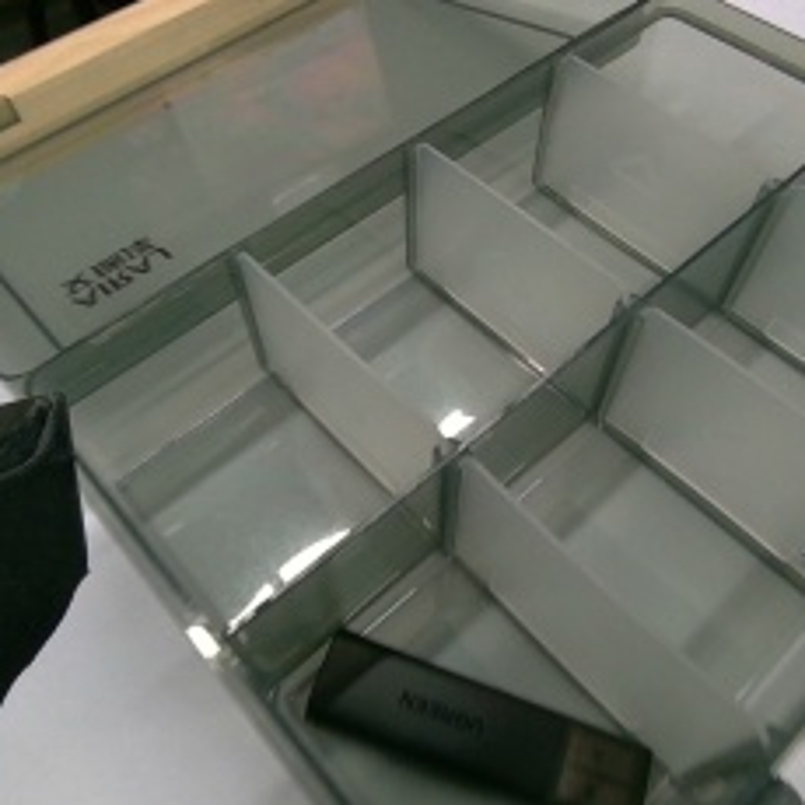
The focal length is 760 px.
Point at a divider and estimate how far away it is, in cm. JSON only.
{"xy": [586, 614], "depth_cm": 12.3}
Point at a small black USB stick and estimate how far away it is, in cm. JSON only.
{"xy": [481, 733], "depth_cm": 13.4}
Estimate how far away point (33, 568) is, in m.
0.078
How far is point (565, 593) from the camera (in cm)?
12.5
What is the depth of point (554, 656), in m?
0.147
